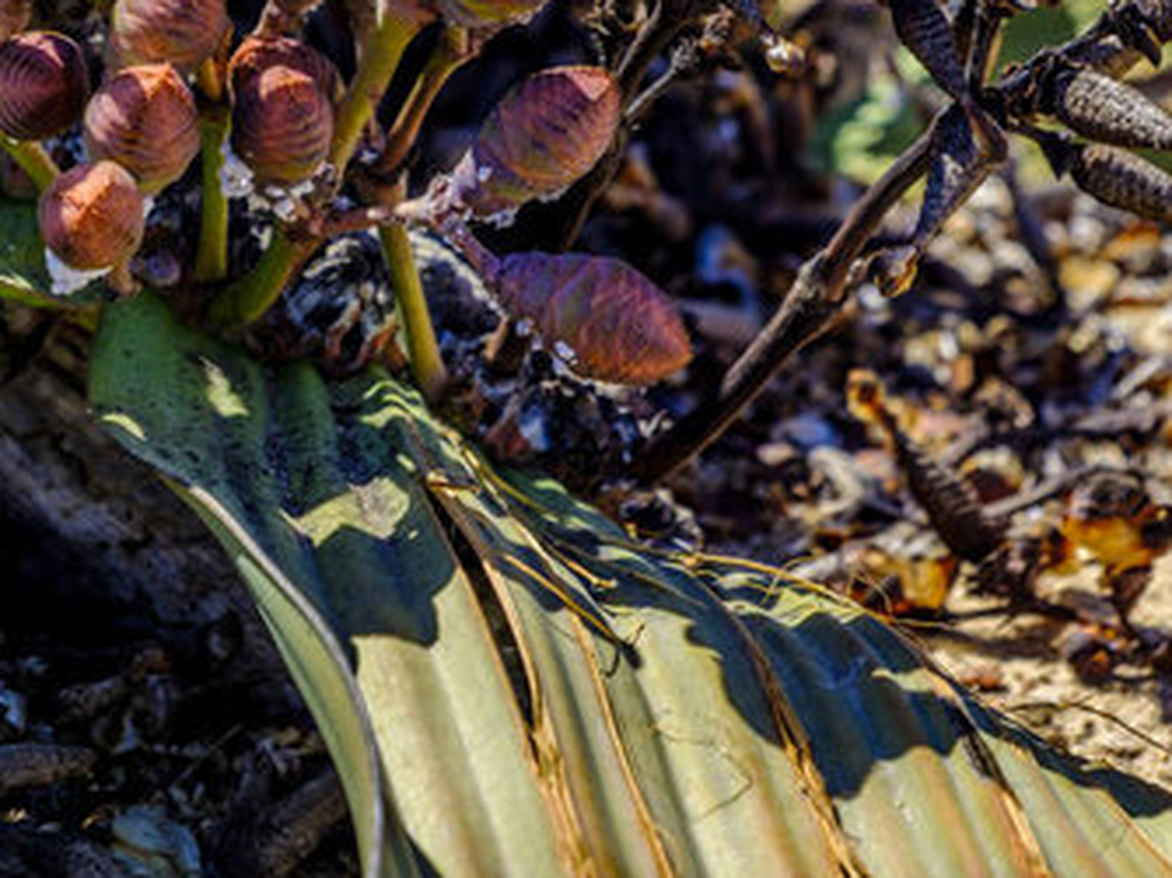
- What's the biggest dimension of the woody stem at 792,316?
1) 27 mm
2) 16 mm
3) 46 mm
4) 77 mm
- 4
- What's the depth to the green stem at 341,155?
1) 642 mm
2) 1217 mm
- 1
- Along its longest axis, how long is the green stem at 341,155?
1) 60 mm
2) 126 mm
- 1
